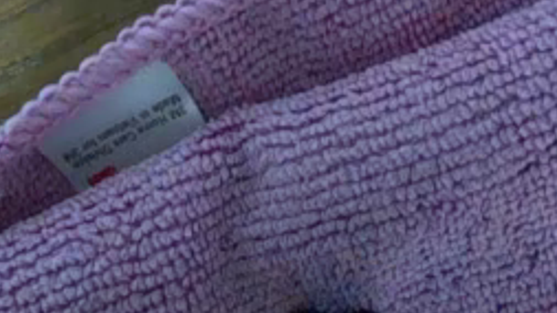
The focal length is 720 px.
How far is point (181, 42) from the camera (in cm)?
9.1
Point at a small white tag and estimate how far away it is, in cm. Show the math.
Location: (142, 115)
Opposite edges: (60, 168), (185, 89)
Apparent span = √((185 - 60)² + (168 - 89)²) = 148 px
Actual span ≈ 1.9 cm
Distance from the camera = focal length × actual span / apparent span = 720 × 1.9 / 148 = 9.2 cm
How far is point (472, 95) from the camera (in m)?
0.09
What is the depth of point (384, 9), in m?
0.09
